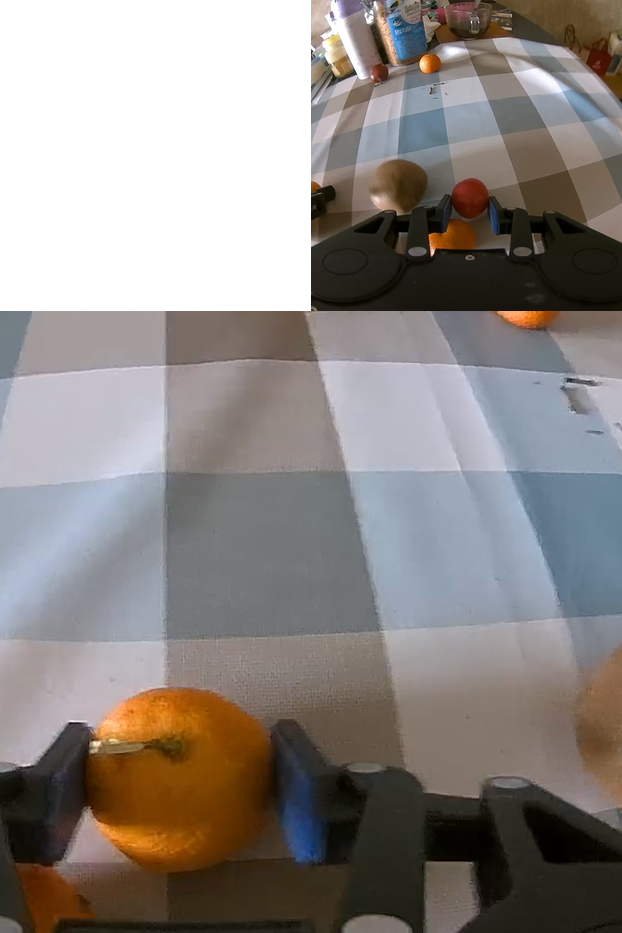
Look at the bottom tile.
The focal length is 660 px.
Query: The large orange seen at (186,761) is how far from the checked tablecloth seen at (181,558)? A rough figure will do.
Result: About 91 millimetres.
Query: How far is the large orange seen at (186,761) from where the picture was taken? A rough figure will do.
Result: About 123 millimetres.
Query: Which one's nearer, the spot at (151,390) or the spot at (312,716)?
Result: The spot at (312,716).
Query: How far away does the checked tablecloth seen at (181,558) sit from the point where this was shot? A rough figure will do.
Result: About 200 millimetres.
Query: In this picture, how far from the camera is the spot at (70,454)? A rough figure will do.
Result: About 217 millimetres.
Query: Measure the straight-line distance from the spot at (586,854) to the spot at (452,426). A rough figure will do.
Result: About 195 millimetres.
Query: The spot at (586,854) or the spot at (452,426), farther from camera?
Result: The spot at (452,426).
